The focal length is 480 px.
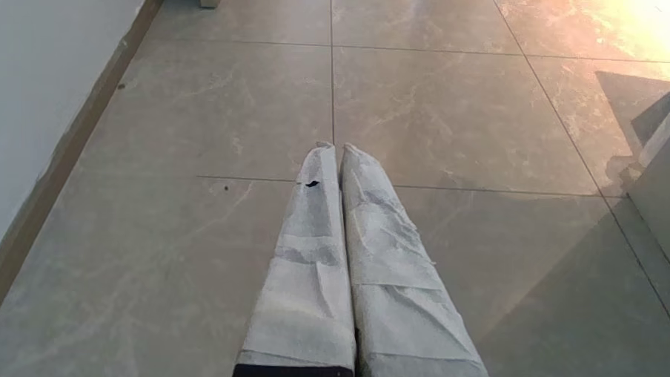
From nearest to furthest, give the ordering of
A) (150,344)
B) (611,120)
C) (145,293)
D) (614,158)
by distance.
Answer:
(150,344) < (145,293) < (614,158) < (611,120)

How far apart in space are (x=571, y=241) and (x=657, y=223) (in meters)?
0.185

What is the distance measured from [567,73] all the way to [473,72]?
11.41 inches

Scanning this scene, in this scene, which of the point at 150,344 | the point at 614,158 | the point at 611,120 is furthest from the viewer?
the point at 611,120

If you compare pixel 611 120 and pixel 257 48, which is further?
pixel 257 48

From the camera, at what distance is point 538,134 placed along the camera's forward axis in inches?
50.43

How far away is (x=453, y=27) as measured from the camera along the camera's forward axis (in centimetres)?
165.7

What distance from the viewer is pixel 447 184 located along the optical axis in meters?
1.122

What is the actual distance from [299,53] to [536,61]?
73.8cm

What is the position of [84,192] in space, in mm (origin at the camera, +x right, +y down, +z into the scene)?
(-546, 9, 996)

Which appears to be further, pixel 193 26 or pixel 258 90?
pixel 193 26

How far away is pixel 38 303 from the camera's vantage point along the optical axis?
2.640 ft

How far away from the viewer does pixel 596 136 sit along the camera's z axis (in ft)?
4.232

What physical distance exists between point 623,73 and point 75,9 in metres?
1.541

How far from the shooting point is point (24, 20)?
2.757ft

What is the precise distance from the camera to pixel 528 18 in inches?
68.83

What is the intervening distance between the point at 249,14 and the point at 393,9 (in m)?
0.511

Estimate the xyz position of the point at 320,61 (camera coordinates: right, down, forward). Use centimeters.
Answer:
(-4.8, -38.0, 144.5)

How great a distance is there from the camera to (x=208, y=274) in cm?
88.9

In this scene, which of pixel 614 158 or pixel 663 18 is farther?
pixel 663 18

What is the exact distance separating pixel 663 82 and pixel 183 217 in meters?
1.443

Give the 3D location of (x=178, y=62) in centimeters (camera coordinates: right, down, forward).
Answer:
(-46.7, -37.2, 138.4)

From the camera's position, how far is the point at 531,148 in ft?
4.067
